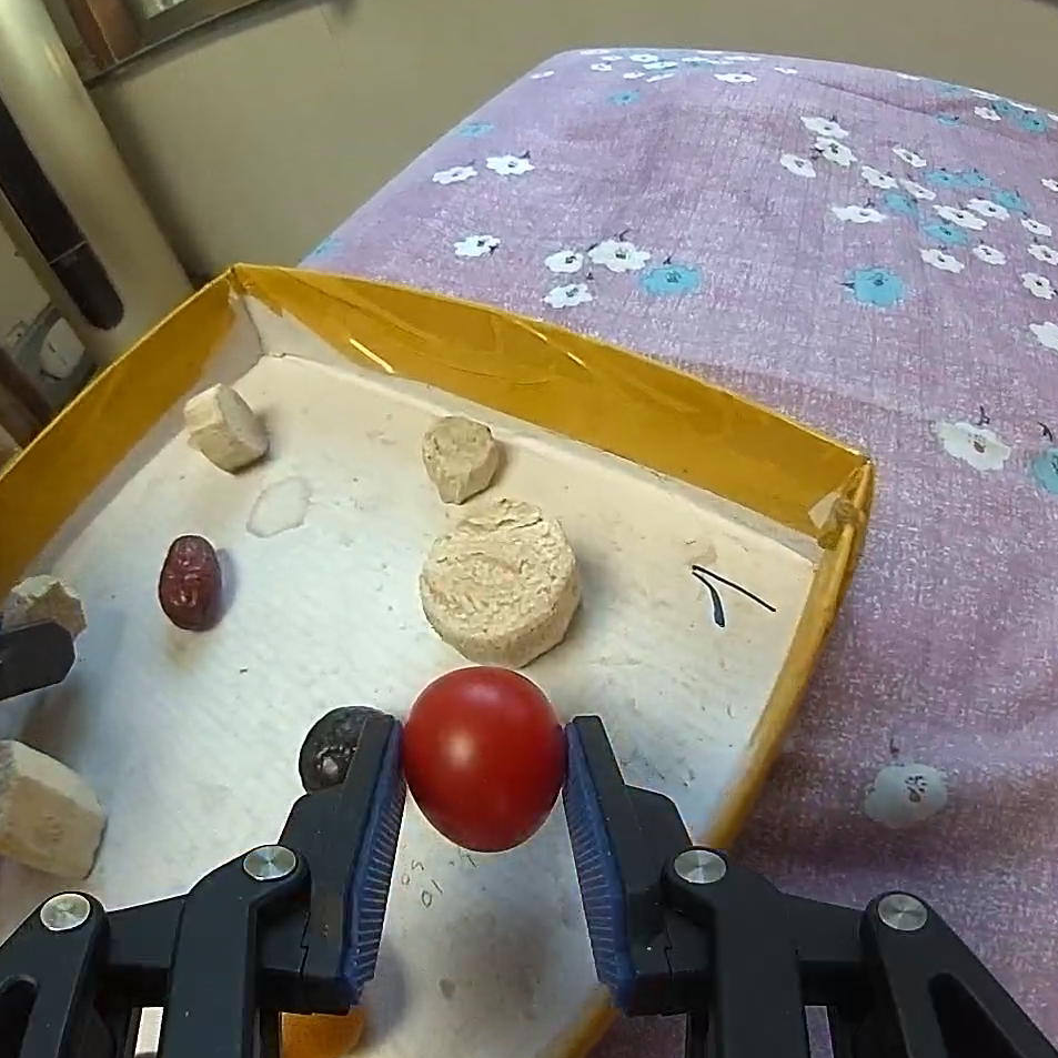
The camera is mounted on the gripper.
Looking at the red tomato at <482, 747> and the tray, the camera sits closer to the red tomato.
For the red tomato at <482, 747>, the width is 2.6 cm.
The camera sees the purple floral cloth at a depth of 13.7 cm.
